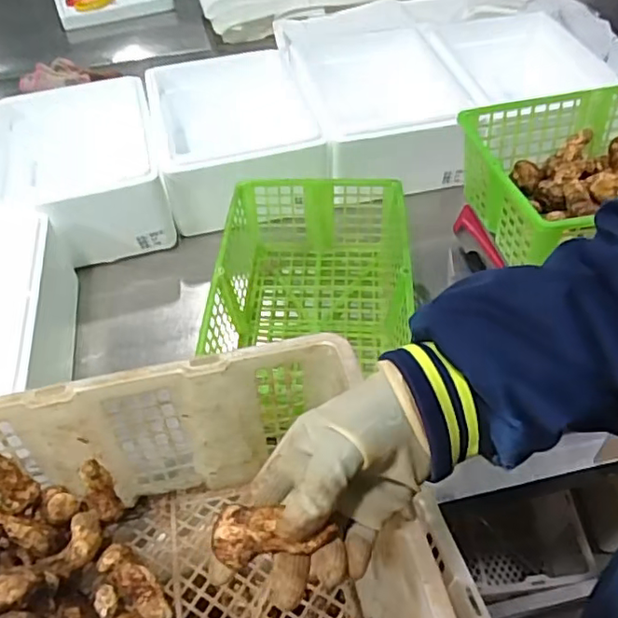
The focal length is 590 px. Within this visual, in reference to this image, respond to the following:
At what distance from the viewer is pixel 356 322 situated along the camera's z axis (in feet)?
2.401

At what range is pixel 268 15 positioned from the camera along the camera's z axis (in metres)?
1.194

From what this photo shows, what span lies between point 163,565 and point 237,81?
2.446ft

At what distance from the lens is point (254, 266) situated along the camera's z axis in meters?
0.804

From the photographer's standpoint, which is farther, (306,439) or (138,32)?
(138,32)

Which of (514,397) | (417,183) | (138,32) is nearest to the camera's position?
(514,397)

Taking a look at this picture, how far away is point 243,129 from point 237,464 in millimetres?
644

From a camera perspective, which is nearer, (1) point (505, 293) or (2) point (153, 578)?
(1) point (505, 293)

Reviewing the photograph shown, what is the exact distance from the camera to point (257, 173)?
2.653 feet

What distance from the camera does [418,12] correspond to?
1.186m

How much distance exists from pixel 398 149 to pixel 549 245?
358 mm

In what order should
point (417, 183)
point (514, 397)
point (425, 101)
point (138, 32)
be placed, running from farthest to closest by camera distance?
1. point (138, 32)
2. point (425, 101)
3. point (417, 183)
4. point (514, 397)

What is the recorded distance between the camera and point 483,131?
0.683 m

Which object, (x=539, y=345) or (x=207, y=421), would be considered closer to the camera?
(x=539, y=345)

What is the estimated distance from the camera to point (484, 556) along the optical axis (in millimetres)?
1226

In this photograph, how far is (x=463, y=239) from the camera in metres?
0.823

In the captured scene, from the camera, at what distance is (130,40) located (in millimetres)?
1285

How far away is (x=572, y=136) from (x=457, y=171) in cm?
21.2

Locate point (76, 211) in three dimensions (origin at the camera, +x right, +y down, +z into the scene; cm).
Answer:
(-29.3, -12.2, 74.9)

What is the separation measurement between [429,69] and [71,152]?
0.604 m

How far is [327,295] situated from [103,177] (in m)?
0.451

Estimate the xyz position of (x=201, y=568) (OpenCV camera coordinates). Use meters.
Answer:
(-0.093, 0.226, 0.502)

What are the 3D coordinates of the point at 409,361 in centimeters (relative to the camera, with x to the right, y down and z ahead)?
(6.0, 3.1, 34.7)
